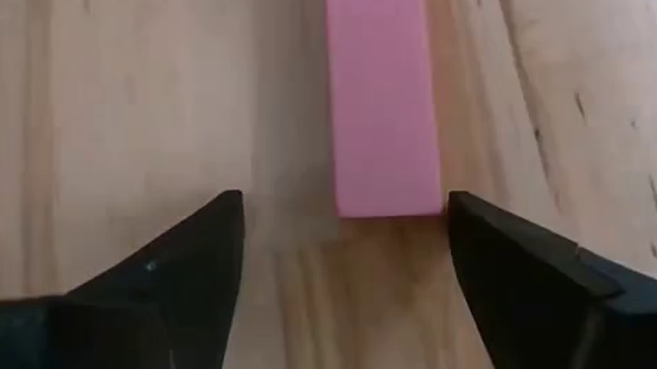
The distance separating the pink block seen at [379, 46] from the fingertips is 3.9cm.
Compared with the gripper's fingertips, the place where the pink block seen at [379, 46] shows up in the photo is higher.
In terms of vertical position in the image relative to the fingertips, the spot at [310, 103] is further up.
